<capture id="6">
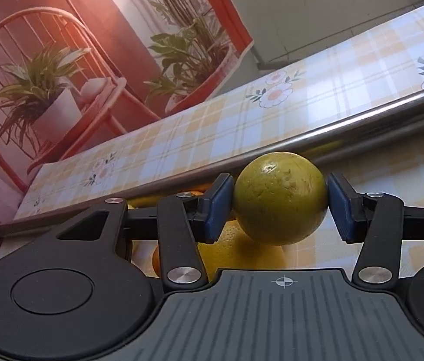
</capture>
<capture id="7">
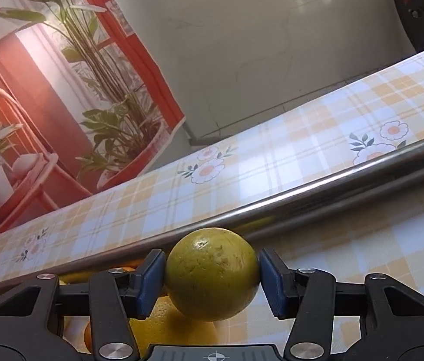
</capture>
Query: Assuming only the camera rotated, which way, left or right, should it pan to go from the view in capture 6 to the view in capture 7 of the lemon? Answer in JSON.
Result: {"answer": "right"}
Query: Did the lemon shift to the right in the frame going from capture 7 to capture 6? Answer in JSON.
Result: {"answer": "yes"}
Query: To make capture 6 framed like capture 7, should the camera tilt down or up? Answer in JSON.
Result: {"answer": "up"}
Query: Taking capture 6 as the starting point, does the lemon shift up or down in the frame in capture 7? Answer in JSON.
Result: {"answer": "down"}
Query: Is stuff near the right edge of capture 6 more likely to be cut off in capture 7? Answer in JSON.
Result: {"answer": "no"}
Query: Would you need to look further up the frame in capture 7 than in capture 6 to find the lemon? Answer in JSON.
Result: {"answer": "no"}
